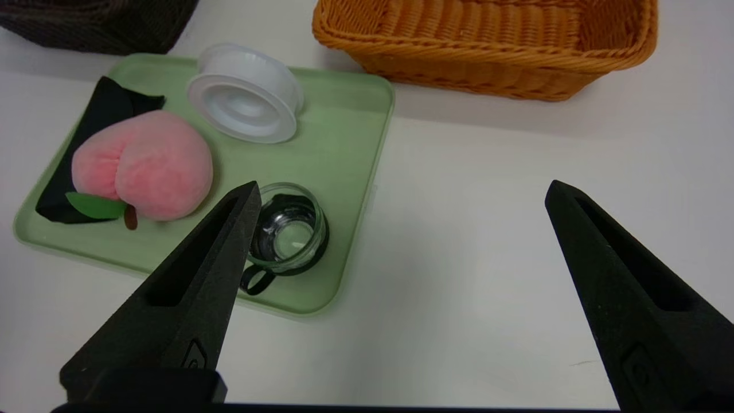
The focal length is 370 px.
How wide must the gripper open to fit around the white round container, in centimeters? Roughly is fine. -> approximately 9 cm
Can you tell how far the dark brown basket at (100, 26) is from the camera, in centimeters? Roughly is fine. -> approximately 41 cm
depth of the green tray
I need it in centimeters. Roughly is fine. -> approximately 39 cm
